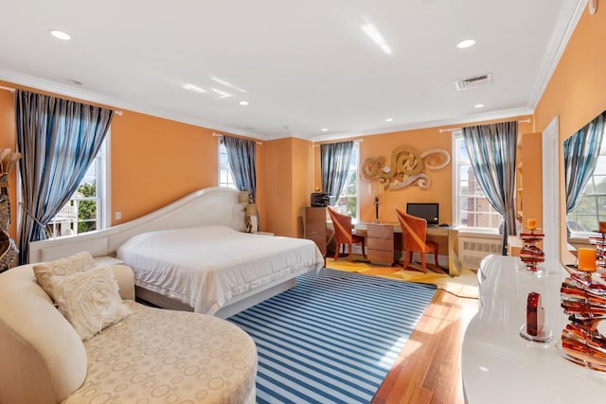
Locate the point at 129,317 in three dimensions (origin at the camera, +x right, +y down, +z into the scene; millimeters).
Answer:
(-1176, 782, 1925)

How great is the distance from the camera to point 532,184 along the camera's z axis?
320 cm

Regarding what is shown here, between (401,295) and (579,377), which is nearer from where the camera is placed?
(579,377)

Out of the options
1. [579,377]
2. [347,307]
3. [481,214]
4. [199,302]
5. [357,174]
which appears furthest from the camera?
[357,174]

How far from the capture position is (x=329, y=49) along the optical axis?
246cm

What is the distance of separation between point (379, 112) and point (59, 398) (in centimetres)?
440

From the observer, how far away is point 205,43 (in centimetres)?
234

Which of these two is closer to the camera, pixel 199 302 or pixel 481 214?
pixel 199 302

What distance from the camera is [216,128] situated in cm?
498

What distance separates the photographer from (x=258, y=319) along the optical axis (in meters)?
2.97

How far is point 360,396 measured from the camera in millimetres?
1823

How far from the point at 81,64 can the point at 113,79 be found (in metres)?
0.33

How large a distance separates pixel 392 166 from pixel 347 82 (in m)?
2.53

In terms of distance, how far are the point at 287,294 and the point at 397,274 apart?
1909 mm

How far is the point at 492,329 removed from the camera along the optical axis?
1.10 metres

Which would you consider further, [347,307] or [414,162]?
[414,162]

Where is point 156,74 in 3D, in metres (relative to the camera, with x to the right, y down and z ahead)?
(-1.50, -1.31, 2.91)

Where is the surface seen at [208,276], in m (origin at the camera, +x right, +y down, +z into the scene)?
(-0.83, 0.66, 2.50)

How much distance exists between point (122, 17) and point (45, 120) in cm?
190

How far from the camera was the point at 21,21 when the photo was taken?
2.04m

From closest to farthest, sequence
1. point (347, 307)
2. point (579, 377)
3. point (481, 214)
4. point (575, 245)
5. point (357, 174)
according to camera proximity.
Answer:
point (579, 377) → point (575, 245) → point (347, 307) → point (481, 214) → point (357, 174)

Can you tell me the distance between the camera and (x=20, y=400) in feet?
4.26

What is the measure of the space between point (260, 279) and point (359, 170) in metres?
3.55
